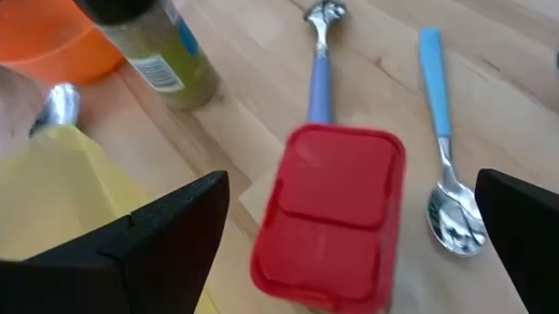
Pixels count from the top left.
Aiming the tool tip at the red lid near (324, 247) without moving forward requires 9mm left and 22mm down.
